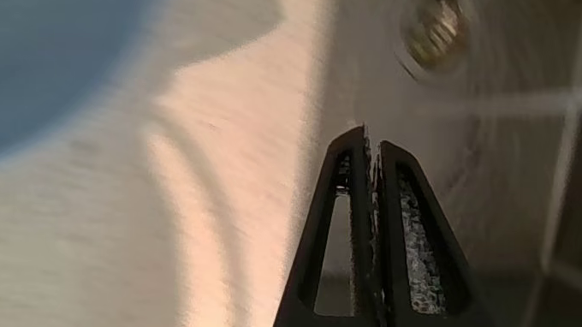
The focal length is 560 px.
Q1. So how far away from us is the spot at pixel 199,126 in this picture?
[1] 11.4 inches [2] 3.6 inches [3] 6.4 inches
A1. 1

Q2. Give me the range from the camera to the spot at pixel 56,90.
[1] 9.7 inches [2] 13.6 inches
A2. 1

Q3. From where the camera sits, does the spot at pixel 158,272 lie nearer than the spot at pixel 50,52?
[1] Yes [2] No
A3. 2

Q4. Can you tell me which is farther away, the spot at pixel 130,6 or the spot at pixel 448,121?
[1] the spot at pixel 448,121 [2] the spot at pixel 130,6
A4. 1

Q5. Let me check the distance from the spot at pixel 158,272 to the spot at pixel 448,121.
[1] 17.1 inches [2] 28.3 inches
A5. 1

